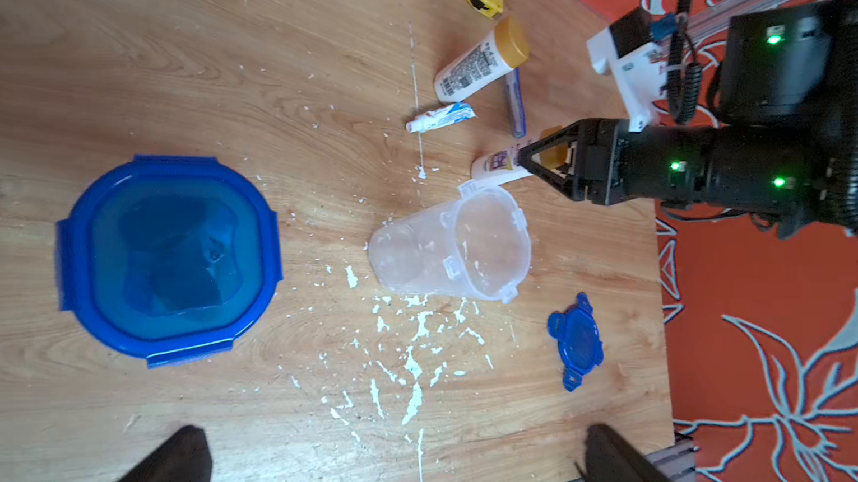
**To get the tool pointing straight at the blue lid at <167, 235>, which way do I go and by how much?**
left 101mm and up 11mm

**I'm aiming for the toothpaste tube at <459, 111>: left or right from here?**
right

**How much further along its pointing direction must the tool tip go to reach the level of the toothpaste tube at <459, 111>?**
395mm

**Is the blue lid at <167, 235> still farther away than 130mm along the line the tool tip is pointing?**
no

